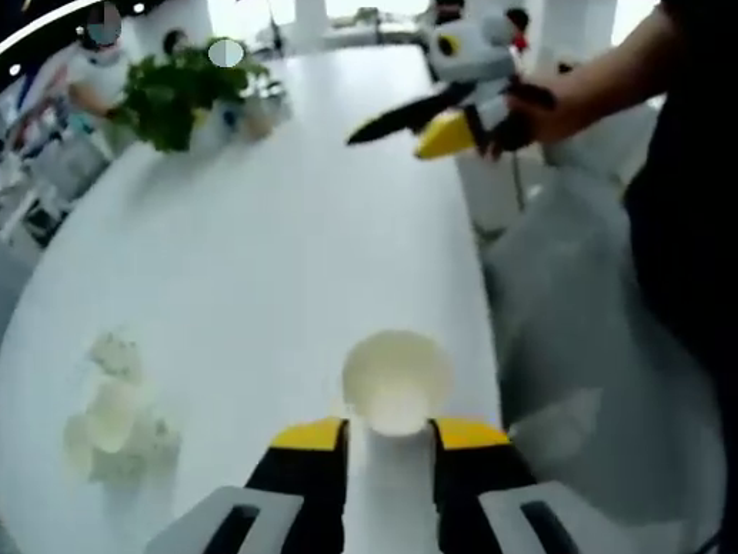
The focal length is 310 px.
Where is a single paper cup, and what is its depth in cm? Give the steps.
Position in the image: (397, 384)
Endpoints: (360, 418), (431, 340)
Apparent span = √((431 - 360)² + (418 - 340)²) = 105 px
Real span ≈ 6.8 cm
Distance from the camera = focal length × real span / apparent span = 310 × 6.8 / 105 = 20.1 cm
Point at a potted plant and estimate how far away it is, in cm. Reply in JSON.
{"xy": [179, 90], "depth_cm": 40.1}
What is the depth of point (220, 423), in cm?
25.5
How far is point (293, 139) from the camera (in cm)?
59.0
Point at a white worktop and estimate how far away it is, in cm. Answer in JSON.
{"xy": [249, 240], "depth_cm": 40.4}
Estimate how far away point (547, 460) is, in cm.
20.3
